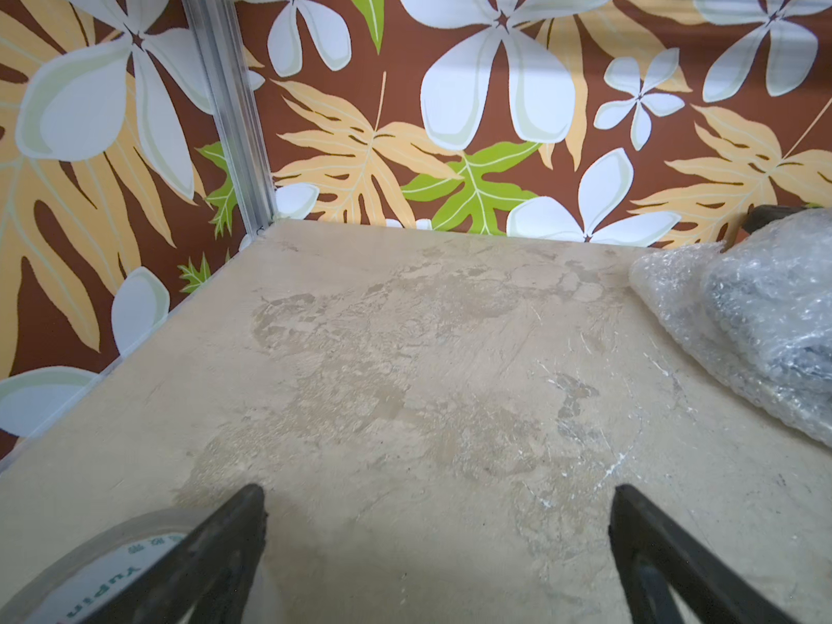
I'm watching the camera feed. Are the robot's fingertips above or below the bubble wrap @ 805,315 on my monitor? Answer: below
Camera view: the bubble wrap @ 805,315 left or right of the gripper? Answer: right
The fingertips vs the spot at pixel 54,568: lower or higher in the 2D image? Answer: higher
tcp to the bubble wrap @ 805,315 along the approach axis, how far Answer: 13.8 centimetres
